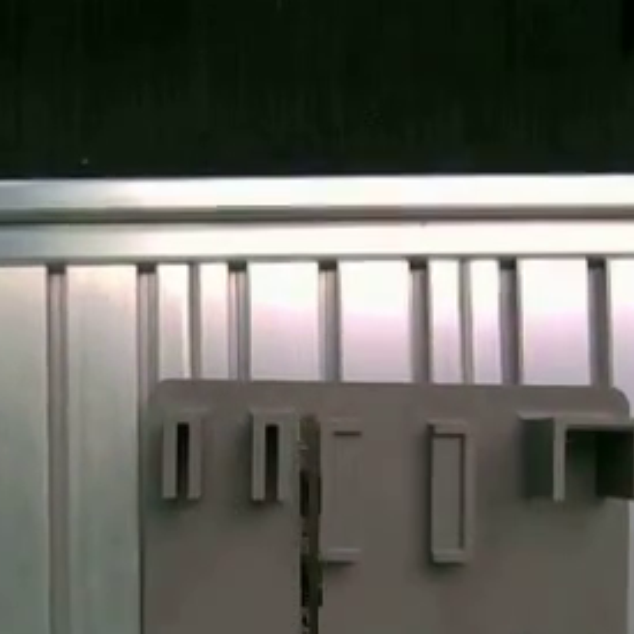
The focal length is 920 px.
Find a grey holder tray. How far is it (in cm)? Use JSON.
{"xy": [476, 501], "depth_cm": 39.1}
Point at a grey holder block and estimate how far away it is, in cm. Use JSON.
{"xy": [579, 455], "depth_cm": 39.2}
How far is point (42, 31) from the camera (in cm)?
122.4
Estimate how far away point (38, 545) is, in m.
0.394
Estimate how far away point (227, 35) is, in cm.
122.8
